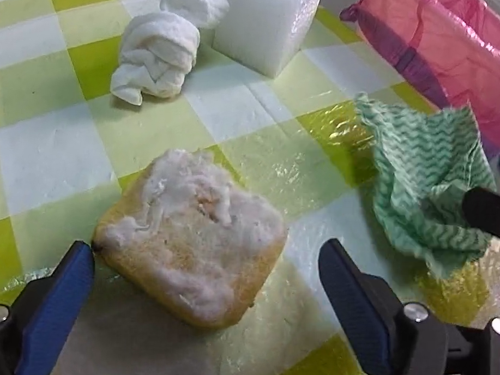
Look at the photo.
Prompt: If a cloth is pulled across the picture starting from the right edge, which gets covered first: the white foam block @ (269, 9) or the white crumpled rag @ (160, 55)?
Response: The white foam block.

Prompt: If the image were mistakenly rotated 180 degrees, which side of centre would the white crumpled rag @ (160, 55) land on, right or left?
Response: Right.

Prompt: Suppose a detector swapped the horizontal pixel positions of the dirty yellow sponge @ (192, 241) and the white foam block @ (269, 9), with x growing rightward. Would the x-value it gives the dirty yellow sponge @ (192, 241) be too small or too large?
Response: Too large.

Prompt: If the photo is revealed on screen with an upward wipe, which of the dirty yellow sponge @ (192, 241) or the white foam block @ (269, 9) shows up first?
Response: The dirty yellow sponge.

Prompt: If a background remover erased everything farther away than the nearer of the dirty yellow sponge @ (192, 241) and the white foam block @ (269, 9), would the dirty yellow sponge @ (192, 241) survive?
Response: Yes.

